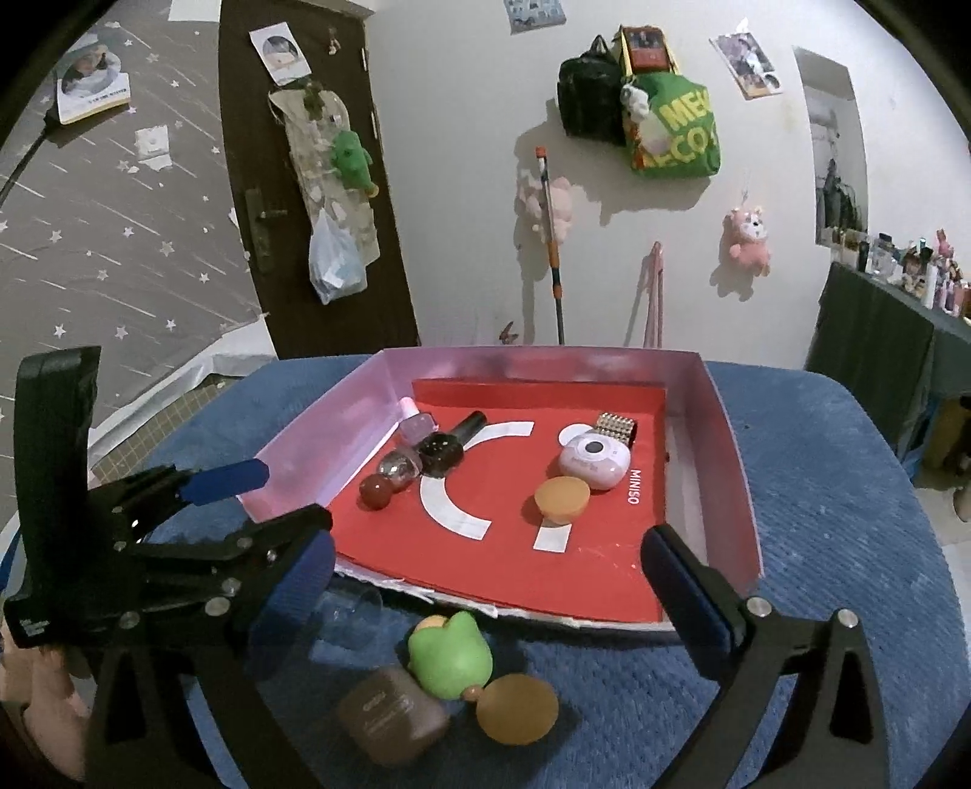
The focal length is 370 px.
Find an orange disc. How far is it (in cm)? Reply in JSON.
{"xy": [562, 498], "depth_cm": 24.1}
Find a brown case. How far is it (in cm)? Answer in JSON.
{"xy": [395, 723], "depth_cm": 13.1}
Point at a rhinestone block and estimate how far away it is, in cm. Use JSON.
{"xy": [616, 428], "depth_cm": 28.0}
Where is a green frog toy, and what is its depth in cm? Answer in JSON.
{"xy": [449, 662], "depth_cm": 14.5}
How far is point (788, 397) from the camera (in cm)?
31.6
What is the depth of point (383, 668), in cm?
15.9
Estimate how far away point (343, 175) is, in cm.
100.7
